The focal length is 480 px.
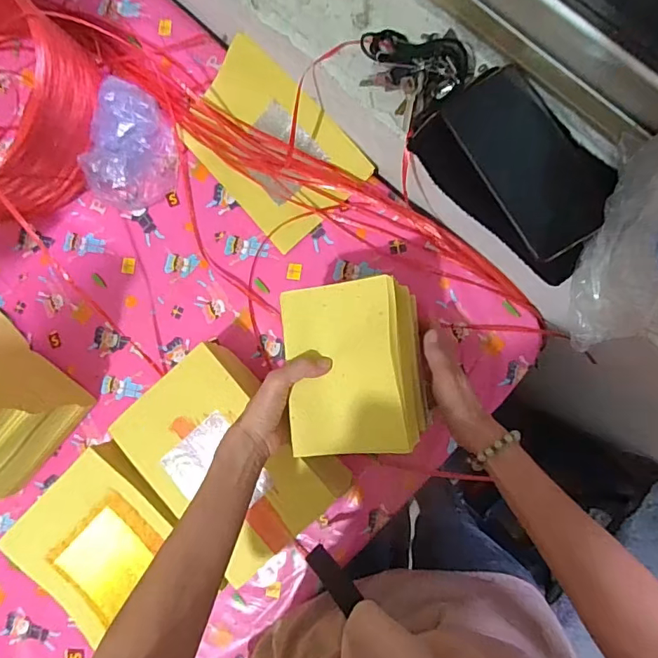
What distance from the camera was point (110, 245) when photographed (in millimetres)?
646

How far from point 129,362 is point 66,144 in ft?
0.91

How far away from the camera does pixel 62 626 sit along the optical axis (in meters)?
0.62

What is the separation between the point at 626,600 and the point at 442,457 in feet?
0.82

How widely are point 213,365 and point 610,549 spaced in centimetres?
41.2

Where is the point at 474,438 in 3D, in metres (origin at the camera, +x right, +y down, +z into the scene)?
(0.137, 0.104, 0.452)

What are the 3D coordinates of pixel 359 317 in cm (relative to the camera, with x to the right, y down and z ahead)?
(2.9, -1.1, 45.5)

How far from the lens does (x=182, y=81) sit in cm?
63.6

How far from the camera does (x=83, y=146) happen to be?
1.957ft

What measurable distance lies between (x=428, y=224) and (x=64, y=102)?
45.0 centimetres

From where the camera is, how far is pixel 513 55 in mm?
435

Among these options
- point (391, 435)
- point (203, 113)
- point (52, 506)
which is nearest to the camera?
point (391, 435)

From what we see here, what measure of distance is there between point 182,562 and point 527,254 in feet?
1.32

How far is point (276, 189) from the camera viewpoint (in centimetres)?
61.2

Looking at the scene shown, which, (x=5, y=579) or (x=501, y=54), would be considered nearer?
(x=501, y=54)

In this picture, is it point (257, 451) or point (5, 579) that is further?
point (5, 579)

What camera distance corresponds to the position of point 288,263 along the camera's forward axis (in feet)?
2.02

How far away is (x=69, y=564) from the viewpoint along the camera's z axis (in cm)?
56.5

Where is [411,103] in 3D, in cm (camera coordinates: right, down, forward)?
(8.0, -21.8, 46.4)

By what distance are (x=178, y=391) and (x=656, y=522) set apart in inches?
28.61

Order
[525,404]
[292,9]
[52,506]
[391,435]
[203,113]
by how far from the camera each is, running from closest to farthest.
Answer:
[391,435], [292,9], [52,506], [203,113], [525,404]

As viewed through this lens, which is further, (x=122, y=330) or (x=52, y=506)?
(x=122, y=330)

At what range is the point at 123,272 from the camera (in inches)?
25.10
